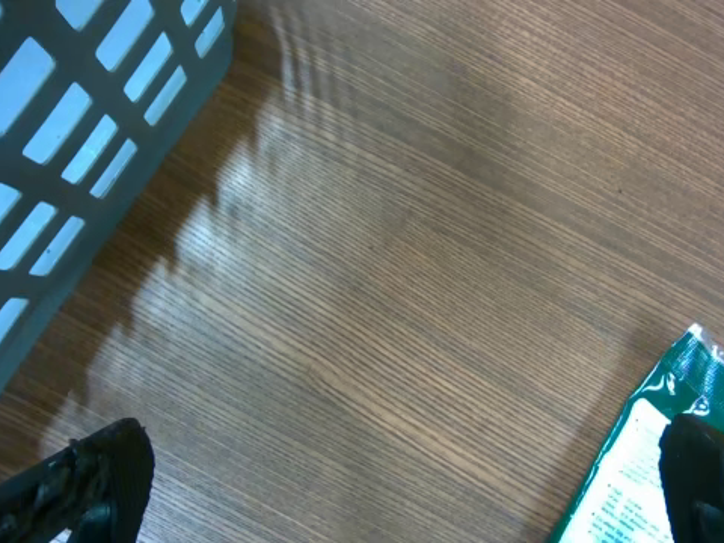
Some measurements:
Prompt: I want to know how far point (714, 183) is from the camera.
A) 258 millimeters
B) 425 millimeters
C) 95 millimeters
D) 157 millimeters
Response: A

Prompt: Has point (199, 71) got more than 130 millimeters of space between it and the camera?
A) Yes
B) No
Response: A

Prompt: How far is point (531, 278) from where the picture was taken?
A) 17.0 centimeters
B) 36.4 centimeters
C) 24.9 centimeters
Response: C

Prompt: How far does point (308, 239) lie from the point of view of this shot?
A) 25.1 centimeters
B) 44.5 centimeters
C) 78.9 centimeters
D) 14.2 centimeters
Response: A

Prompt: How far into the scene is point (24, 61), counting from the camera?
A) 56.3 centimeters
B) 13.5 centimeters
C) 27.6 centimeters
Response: B

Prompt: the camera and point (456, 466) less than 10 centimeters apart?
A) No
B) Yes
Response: A

